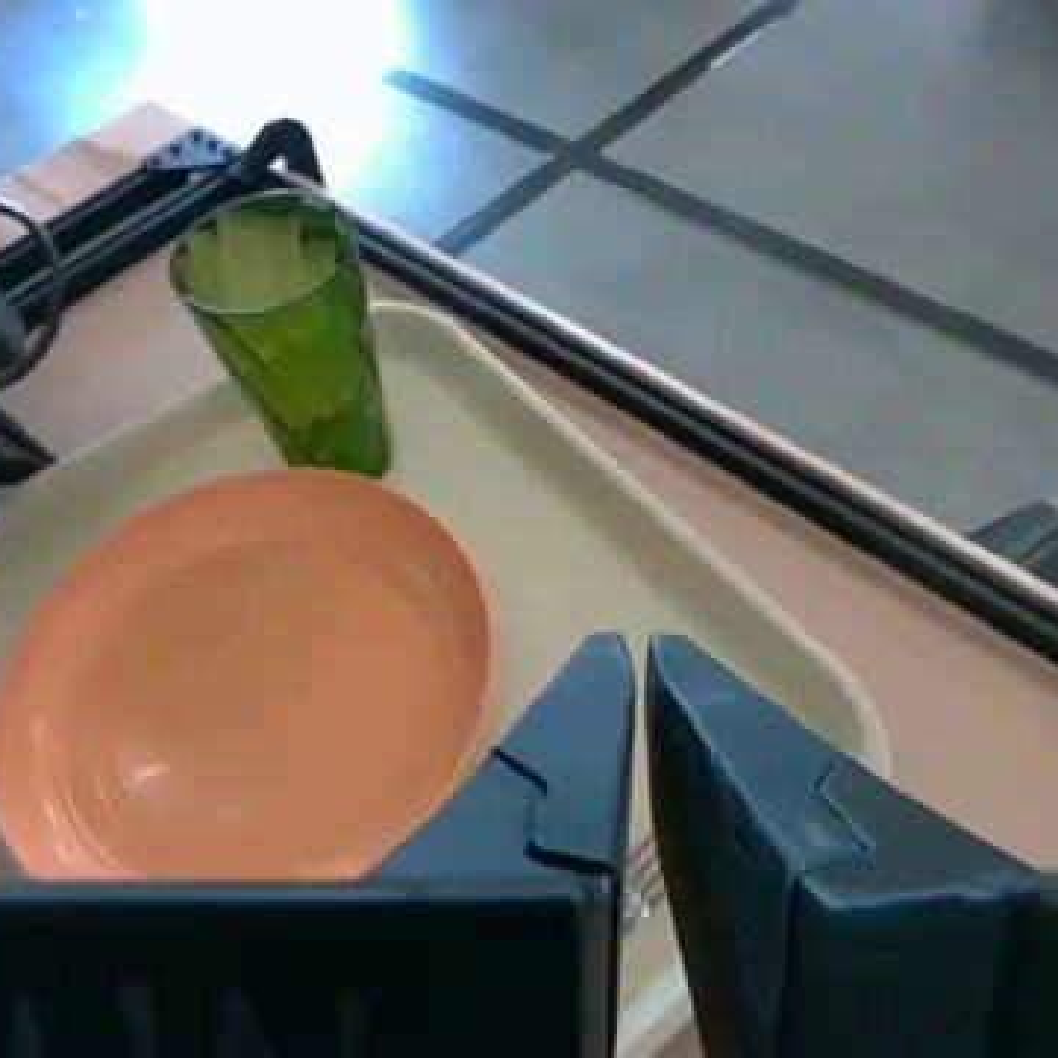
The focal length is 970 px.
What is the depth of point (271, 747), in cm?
47.2
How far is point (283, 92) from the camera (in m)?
2.60
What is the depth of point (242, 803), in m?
0.46
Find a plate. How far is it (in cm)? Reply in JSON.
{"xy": [239, 706], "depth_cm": 48.3}
